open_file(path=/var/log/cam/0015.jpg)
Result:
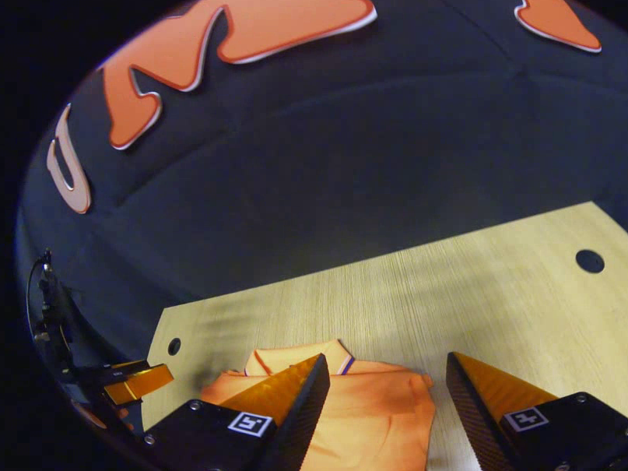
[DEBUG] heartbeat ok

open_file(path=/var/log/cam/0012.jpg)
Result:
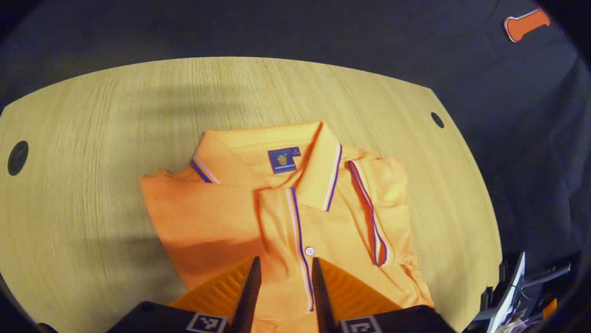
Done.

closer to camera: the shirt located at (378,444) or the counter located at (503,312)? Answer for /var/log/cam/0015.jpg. The shirt.
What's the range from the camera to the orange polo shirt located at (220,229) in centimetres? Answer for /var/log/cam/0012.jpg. 19.1 cm.
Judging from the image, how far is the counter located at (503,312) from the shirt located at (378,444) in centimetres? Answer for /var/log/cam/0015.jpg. 22.8 cm.
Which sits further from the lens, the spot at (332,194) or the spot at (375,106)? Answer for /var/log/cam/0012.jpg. The spot at (375,106).
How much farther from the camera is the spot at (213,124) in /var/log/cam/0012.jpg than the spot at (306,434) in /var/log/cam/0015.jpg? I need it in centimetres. 16.2 cm.
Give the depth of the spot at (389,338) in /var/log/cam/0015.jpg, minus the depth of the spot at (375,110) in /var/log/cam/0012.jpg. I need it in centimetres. -8.9 cm.
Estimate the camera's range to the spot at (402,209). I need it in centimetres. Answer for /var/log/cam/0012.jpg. 26.4 cm.
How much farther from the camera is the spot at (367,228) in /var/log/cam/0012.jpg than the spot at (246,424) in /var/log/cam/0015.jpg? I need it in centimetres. 17.8 cm.
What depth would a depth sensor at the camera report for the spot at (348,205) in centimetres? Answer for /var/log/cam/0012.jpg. 25.0 cm.
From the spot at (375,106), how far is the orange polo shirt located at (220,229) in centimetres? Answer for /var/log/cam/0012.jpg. 34.2 cm.
